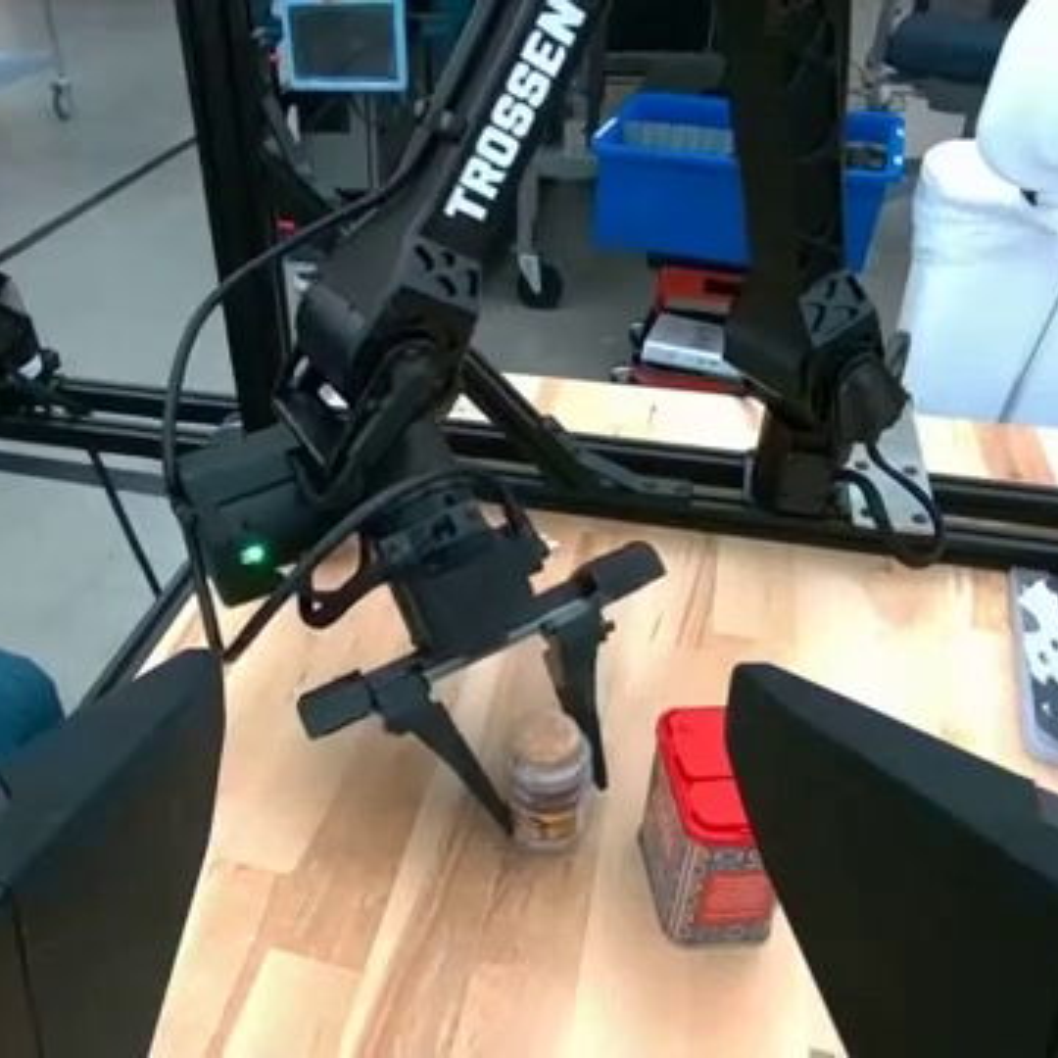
**The small jar at (548,759), length end to end?**
approximately 64 mm

**open gripper how much for the small jar at (548,759)?**
approximately 36 mm

**depth from camera for the small jar at (548,759)**
approximately 432 mm

